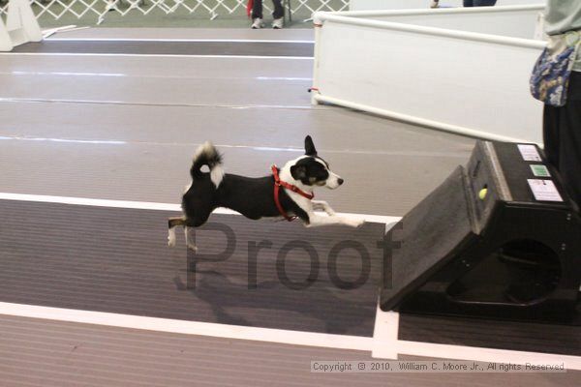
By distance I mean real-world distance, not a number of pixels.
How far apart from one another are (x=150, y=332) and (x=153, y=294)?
273 mm

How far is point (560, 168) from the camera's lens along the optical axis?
2154 mm

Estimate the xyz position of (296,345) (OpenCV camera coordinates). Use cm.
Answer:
(3, 61, 209)

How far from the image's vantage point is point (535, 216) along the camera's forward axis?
1941mm

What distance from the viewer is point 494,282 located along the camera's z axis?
2256 millimetres

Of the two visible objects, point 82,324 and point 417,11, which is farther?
point 417,11

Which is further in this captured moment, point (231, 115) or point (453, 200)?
point (231, 115)

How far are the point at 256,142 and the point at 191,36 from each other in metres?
4.52

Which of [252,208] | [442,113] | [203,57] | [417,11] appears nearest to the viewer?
[252,208]

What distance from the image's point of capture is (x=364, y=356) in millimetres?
2033

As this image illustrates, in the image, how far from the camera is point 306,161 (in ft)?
8.02

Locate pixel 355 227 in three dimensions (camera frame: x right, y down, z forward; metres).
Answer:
(0.36, 0.19, 2.87)

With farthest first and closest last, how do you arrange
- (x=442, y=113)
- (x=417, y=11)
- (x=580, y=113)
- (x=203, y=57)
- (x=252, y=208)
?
(x=203, y=57) → (x=417, y=11) → (x=442, y=113) → (x=252, y=208) → (x=580, y=113)

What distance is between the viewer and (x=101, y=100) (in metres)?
5.31

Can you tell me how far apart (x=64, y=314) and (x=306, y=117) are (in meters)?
2.92

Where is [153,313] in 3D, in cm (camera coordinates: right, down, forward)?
(-60, 53, 230)

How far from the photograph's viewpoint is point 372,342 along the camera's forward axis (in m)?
2.10

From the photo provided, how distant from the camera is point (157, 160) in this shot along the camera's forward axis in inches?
154

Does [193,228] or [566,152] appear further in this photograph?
[193,228]

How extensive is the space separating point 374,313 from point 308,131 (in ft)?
7.81

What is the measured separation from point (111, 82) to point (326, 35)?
262 centimetres

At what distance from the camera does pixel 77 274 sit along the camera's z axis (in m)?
2.58

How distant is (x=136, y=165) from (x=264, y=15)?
644cm
